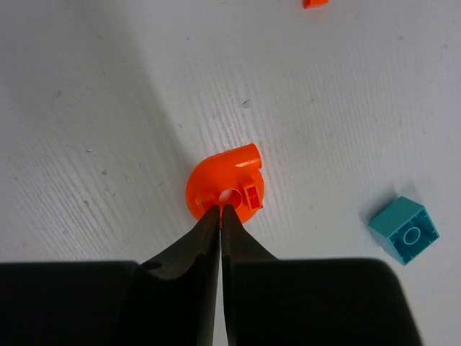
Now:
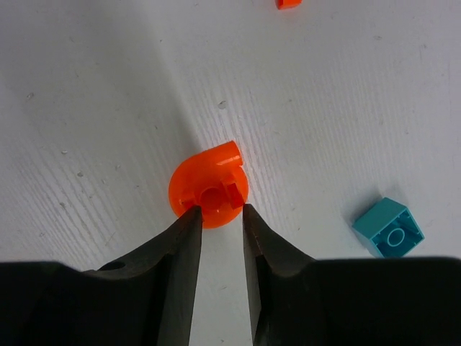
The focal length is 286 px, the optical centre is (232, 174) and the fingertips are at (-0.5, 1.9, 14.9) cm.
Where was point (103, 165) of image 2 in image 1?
[127, 163]
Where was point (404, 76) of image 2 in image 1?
[424, 77]
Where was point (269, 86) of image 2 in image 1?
[292, 85]
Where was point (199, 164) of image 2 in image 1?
[219, 165]
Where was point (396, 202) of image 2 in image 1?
[413, 201]
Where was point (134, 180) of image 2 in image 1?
[157, 179]
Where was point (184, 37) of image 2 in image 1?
[210, 36]
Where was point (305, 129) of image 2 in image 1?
[326, 128]
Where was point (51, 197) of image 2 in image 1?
[75, 195]
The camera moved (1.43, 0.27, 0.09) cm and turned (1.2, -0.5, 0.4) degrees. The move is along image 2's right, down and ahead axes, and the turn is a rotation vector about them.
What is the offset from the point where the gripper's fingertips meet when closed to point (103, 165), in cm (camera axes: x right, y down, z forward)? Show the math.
Match in image 1: (127, 163)
Lens distortion: small
Corrected for the turn = (127, 163) rotated by (-1.2, 0.5, -0.4) degrees = (130, 170)
Parallax in x = 130 - 103 = 27 px
Pixels from centre = 130 - 232 = -102 px
Depth = (focal length · move right - pixels from centre · move ahead) / parallax = (286 · 1.43 - (-102) · 0.09) / 27 = (408.98 - (-9.18)) / 27 = 418.16 / 27 = 15.5 cm
Right of the camera = (x - centre x) · depth / focal length = (103 - 232) · 15.5 / 286 = -7.0 cm
Down from the camera = (y - centre y) · depth / focal length = (165 - 174) · 15.5 / 286 = -0.5 cm
Offset = (right, down, depth) - fingertips = (-7.0, -0.5, 15.5) - (-0.5, 1.9, 14.9) = (-6.5, -2.4, 0.6) cm
Is that point where the fingertips would close? no
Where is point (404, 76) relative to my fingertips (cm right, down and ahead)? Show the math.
Match in image 1: (424, 77)
Lens distortion: small
Corrected for the turn = (424, 77) rotated by (-1.2, 0.5, -0.4) degrees = (426, 82)
Parallax in x = 426 - 404 = 22 px
Pixels from centre = 426 - 232 = 194 px
Depth = (focal length · move right - pixels from centre · move ahead) / parallax = (286 · 1.43 - 194 · 0.09) / 22 = (408.98 - 17.46) / 22 = 391.52 / 22 = 17.8 cm
Right of the camera ≈ 10.9 cm
Down from the camera ≈ -6.2 cm
Offset = (right, down, depth) - fingertips = (10.9, -6.2, 17.8) - (-0.5, 1.9, 14.9) = (11.4, -8.1, 2.9) cm
Is that point where the fingertips would close? no
